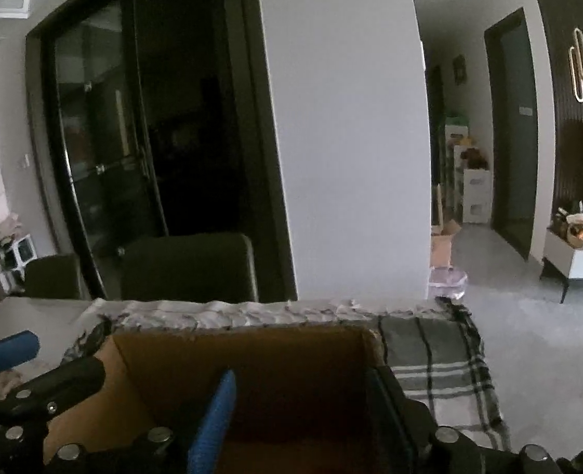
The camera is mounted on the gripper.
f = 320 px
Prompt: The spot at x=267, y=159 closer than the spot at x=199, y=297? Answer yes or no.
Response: No.

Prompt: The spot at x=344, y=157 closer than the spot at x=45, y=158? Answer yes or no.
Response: Yes.

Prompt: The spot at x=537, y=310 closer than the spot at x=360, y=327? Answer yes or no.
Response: No.

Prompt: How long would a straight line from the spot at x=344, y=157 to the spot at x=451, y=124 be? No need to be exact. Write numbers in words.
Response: Two hundred ninety centimetres.

